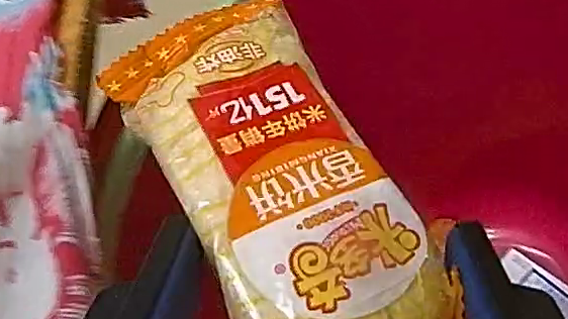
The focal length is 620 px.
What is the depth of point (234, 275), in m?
0.105
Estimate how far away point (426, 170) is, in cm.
39.5
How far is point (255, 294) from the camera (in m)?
0.103
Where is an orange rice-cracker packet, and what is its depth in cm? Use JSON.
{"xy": [344, 306], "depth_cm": 10.1}
